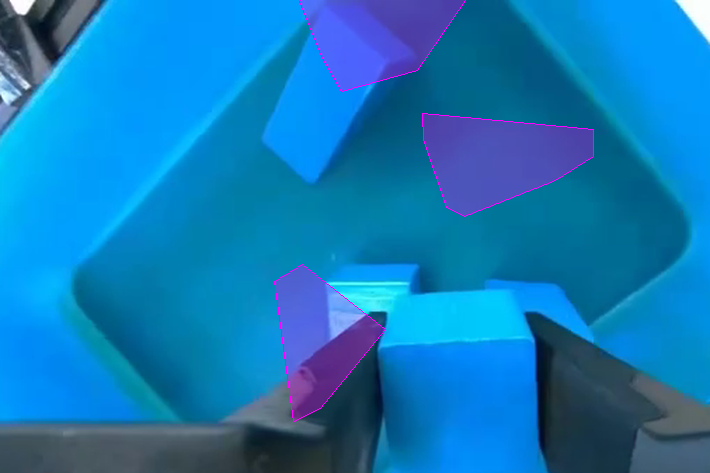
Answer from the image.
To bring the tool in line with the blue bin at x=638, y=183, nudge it right.
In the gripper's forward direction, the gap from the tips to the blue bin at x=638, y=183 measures 7.5 cm.
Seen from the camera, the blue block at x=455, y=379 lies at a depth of 8.4 cm.
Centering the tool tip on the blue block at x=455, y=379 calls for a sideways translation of 0.3 cm left.
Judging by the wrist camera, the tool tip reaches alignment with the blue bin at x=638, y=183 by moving up.
